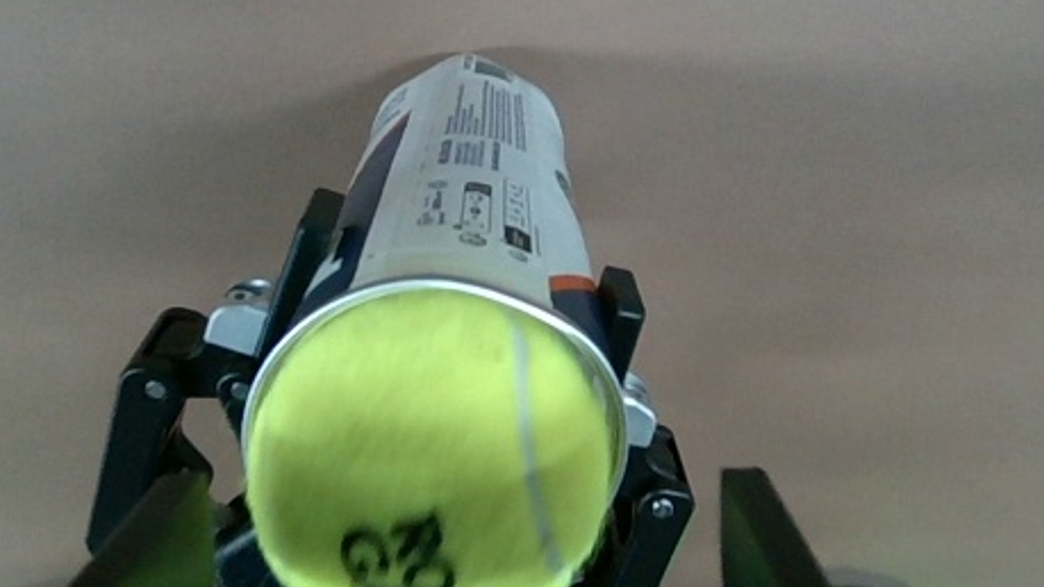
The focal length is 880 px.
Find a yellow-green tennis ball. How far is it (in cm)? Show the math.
Position in the image: (431, 440)
Endpoints: (254, 517), (611, 428)
Size in pixels = sqrt((611 - 254)^2 + (517 - 428)^2) = 368 px
Physical size ≈ 6.8 cm
Distance = focal length * physical size / size in pixels = 880 * 6.8 / 368 = 16.3 cm
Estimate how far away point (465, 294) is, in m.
0.160
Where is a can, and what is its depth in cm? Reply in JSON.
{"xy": [460, 201], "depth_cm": 19.5}
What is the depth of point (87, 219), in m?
0.379
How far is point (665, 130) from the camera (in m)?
0.359
